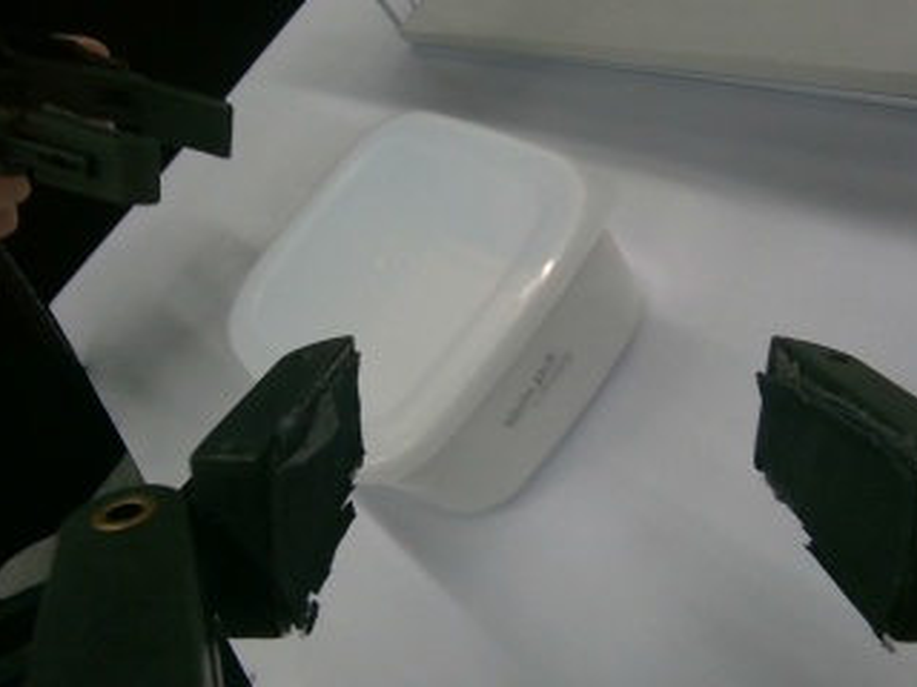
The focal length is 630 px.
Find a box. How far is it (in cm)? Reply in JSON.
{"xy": [437, 293], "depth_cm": 18.3}
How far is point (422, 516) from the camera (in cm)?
22.8
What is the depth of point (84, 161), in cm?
20.4
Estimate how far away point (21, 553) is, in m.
1.354
